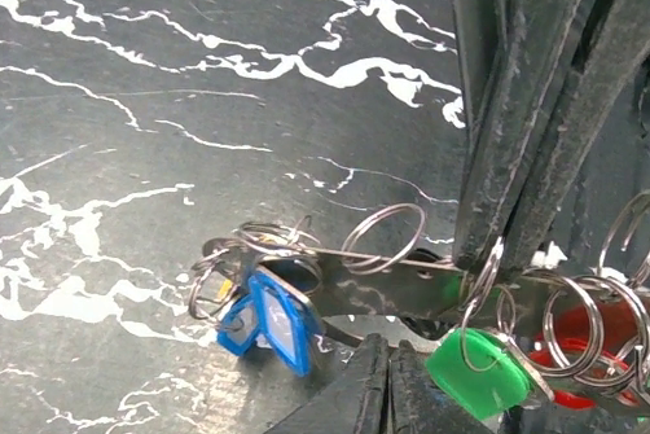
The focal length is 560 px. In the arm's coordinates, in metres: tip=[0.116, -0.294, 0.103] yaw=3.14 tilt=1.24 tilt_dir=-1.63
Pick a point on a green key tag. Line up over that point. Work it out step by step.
Green key tag: pixel (488, 391)
Going straight down, the gripper lands at: (387, 347)
Error right in the image ≈ 0.018 m
Error up in the image ≈ -0.016 m
Image right, in the arm's axes = (cos(yaw), sin(yaw)) = (cos(3.14), sin(3.14)) = (-1.000, 0.002)
Image up, in the arm's axes = (-sin(yaw), cos(yaw)) = (-0.002, -1.000)
Move = error right × image right + error up × image up = 0.018 × (-1.000, 0.002) + (-0.016) × (-0.002, -1.000) = (-0.018, 0.016) m
Target = tip + move = (0.116, -0.294) + (-0.018, 0.016) = (0.098, -0.278) m
Length of the move = √((-0.018)² + 0.016²) = 0.024 m
Lined up before moving (within 0.02 m)? 0.024 ≥ 0.02, so no
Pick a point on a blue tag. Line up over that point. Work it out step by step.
Blue tag: pixel (236, 343)
Going straight down, the gripper lands at: (387, 347)
Error right in the image ≈ -0.049 m
Error up in the image ≈ 0.017 m
Image right, in the arm's axes = (cos(yaw), sin(yaw)) = (cos(3.14), sin(3.14)) = (-1.000, 0.002)
Image up, in the arm's axes = (-sin(yaw), cos(yaw)) = (-0.002, -1.000)
Move = error right × image right + error up × image up = -0.049 × (-1.000, 0.002) + 0.017 × (-0.002, -1.000) = (0.049, -0.017) m
Target = tip + move = (0.116, -0.294) + (0.049, -0.017) = (0.165, -0.311) m
Length of the move = √(0.049² + (-0.017)²) = 0.052 m
Lined up before moving (within 0.02 m)? 0.052 ≥ 0.02, so no
